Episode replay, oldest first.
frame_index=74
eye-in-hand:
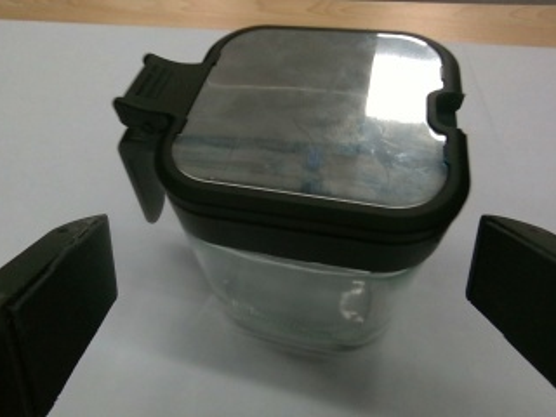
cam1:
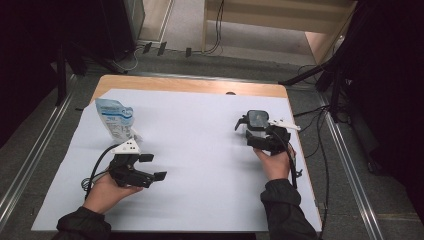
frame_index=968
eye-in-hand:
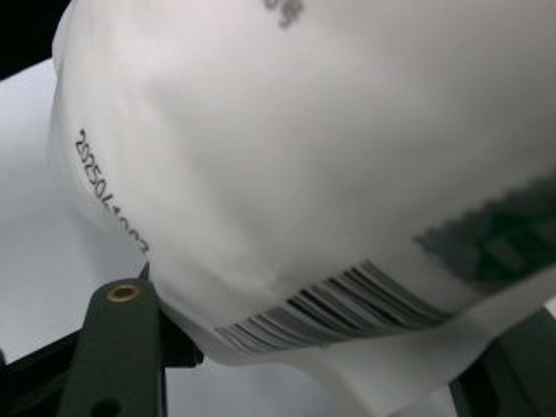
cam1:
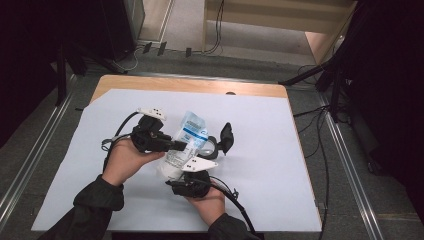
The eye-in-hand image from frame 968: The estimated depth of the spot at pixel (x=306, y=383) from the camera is eleven centimetres.
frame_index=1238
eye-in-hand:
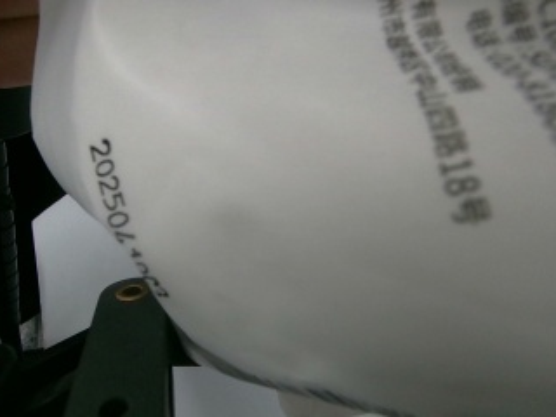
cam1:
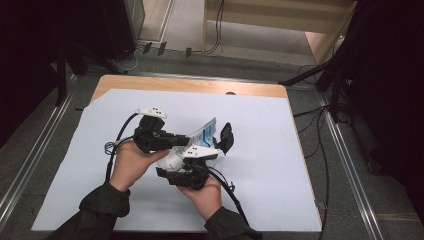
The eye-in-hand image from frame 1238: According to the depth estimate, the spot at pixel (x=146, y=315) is eight centimetres from the camera.
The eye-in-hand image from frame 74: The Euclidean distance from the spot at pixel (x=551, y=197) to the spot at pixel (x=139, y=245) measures twenty centimetres.
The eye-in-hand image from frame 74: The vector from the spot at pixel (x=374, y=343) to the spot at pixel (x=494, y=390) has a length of four centimetres.
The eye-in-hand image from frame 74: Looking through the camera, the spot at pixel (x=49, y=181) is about twenty-one centimetres away.
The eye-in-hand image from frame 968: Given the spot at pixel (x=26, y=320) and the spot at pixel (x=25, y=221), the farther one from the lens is the spot at pixel (x=25, y=221).
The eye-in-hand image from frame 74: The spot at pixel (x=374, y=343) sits fifteen centimetres from the camera.
